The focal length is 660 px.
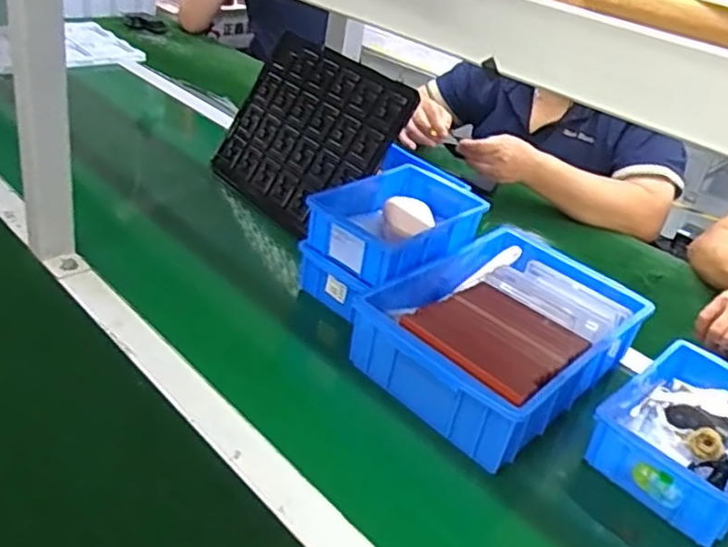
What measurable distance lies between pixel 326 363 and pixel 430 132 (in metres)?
0.439

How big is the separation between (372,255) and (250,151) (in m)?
0.404

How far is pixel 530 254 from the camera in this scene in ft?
2.777

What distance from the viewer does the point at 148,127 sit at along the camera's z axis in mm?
2667

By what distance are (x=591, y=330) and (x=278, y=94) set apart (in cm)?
59.2

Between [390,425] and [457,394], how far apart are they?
0.262m

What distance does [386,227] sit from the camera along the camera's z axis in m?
0.817

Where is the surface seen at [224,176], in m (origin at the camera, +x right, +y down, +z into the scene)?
(-0.227, -0.158, 1.065)

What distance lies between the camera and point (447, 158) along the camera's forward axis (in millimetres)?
1171

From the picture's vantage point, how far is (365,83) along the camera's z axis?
0.916 m

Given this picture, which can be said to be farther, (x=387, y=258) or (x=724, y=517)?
(x=387, y=258)

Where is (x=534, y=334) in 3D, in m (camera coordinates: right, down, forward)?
(0.175, 0.062, 0.695)

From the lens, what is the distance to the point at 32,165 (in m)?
0.723

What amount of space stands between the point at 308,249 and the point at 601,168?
0.654 m

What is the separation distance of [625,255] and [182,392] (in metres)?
0.704

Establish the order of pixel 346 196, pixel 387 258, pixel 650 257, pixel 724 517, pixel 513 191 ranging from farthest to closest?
pixel 513 191 > pixel 650 257 > pixel 346 196 > pixel 387 258 > pixel 724 517

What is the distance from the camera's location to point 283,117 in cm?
100.3

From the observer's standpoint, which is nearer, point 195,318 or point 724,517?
point 724,517

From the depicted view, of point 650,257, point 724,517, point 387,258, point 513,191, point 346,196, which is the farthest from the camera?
point 513,191

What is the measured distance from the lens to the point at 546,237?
108.1 cm

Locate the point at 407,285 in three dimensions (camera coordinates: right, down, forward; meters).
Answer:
(0.049, 0.013, 0.751)

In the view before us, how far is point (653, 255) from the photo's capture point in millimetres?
1046
